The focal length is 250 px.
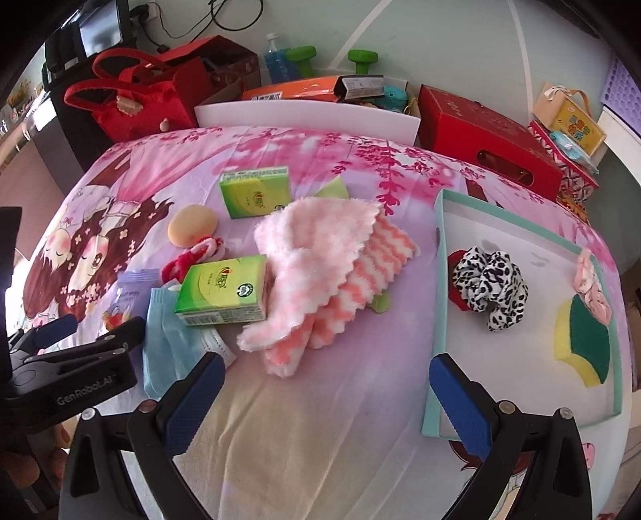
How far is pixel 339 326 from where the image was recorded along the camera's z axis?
0.516ft

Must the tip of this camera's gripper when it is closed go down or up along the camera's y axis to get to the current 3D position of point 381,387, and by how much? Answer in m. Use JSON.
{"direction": "down", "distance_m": 0.037}

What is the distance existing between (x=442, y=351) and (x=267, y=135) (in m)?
0.36

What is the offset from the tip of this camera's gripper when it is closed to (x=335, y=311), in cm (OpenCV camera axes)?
(0.6, -1.8, 2.9)

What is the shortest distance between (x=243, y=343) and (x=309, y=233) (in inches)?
3.68

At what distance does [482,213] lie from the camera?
0.761 feet

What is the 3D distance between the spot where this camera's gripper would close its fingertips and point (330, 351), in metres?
0.04

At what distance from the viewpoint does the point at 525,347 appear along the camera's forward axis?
0.549ft

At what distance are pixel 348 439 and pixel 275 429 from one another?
0.05 meters

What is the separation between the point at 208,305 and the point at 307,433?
0.10 m

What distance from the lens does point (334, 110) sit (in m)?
0.32

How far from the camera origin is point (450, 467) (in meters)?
0.13

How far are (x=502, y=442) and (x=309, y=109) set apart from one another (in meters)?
0.43

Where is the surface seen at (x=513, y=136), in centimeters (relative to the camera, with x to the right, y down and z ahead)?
(40.0, -31.1, 33.6)

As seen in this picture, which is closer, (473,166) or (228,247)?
(228,247)

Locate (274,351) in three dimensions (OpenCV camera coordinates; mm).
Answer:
(-30, 41, 141)

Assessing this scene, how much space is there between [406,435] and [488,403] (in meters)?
0.10

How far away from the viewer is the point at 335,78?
11.15 inches

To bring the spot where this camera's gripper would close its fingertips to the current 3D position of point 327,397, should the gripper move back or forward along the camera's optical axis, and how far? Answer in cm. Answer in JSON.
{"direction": "forward", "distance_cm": 2.5}

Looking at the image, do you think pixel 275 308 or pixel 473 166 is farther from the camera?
pixel 473 166

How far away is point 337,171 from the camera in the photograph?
272mm

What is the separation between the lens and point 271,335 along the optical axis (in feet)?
0.47

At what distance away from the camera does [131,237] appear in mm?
216

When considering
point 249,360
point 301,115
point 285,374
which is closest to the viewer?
point 285,374

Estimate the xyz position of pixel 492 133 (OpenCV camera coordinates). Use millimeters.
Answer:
(314, -278, 317)

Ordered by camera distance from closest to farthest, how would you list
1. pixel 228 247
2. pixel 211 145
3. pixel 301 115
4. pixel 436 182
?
pixel 228 247 < pixel 436 182 < pixel 211 145 < pixel 301 115
